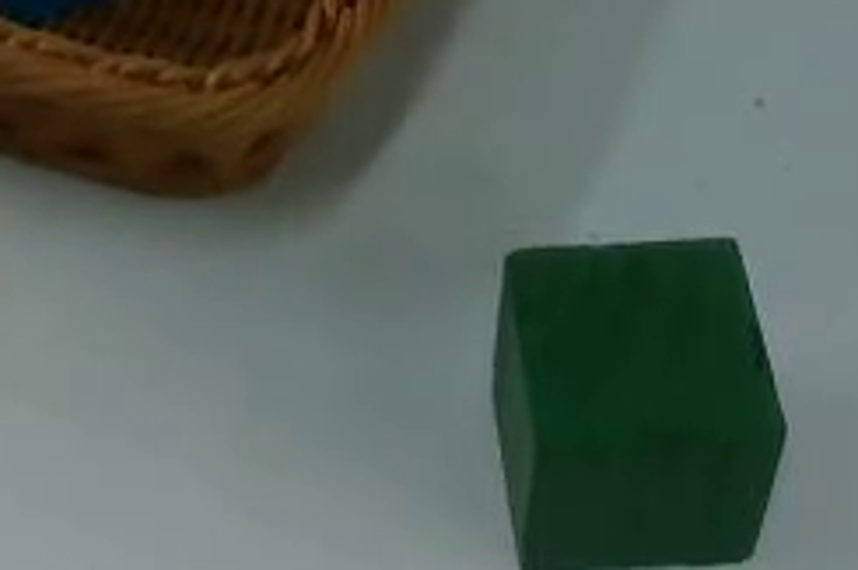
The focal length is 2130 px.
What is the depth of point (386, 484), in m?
0.463
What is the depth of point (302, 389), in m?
0.479
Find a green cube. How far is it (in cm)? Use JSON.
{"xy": [639, 424], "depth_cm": 41.1}
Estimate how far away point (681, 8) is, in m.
0.555
